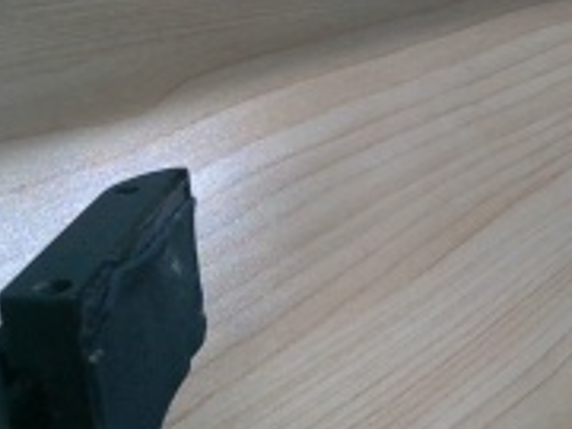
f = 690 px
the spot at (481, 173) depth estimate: 22cm
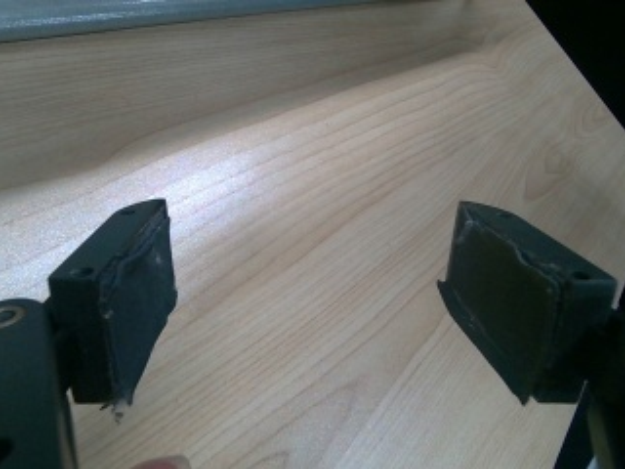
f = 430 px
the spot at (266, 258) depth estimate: 17cm
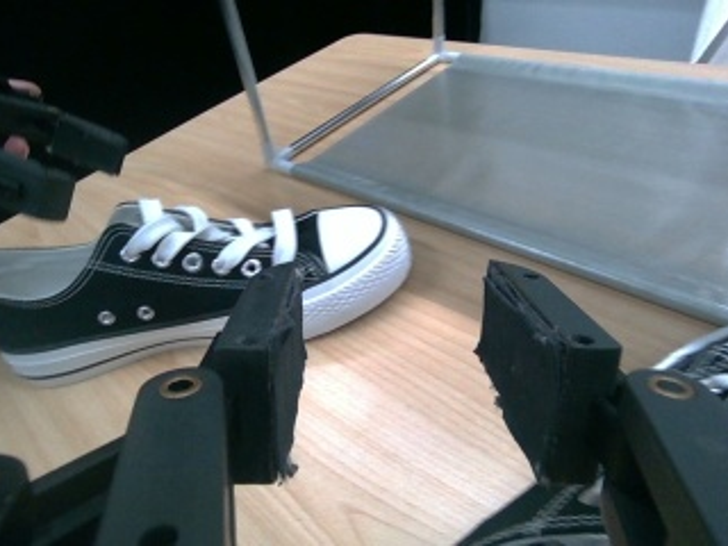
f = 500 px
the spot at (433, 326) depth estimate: 28cm
